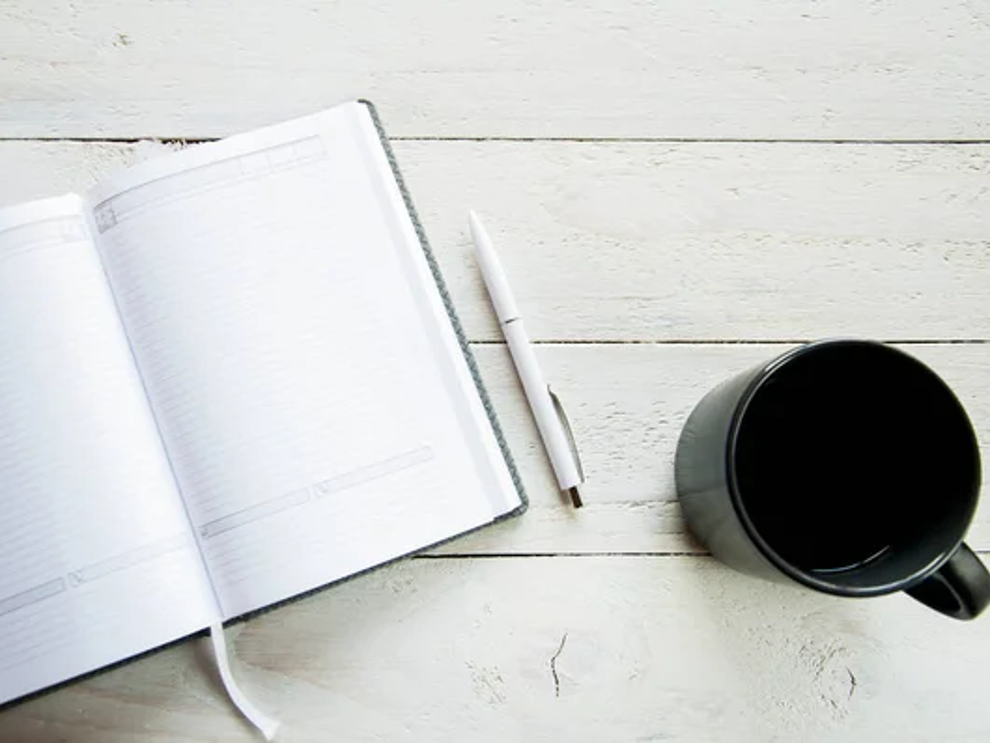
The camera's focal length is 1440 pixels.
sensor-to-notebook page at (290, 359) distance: 57.7 cm
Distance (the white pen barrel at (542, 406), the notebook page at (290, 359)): 11.1 cm
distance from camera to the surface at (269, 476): 57.2 cm
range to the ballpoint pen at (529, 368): 61.4 cm
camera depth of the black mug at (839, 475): 58.0 cm
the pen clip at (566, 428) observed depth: 61.8 cm
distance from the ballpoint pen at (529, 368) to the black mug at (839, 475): 13.5 cm
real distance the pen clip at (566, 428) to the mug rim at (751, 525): 11.6 cm
